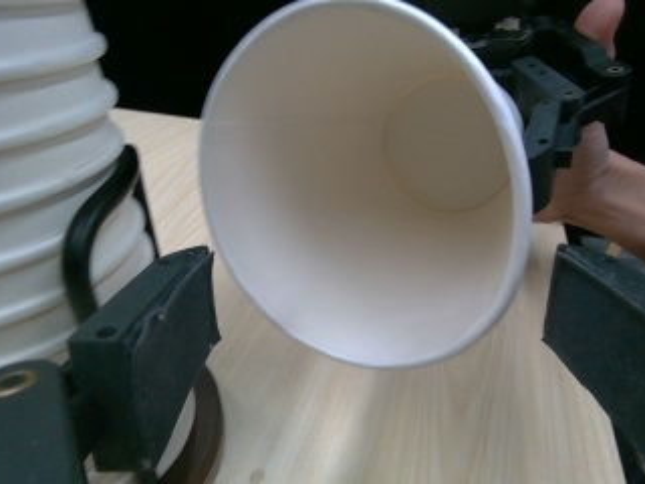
estimated depth of the cup seen at (365, 182) = 16 centimeters
the spot at (285, 178) depth (from camera) = 14 centimeters
the spot at (341, 232) compared to the spot at (79, 253), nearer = the spot at (79, 253)
depth at the spot at (3, 339) = 11 centimeters
the spot at (168, 355) range from camera = 7 centimeters
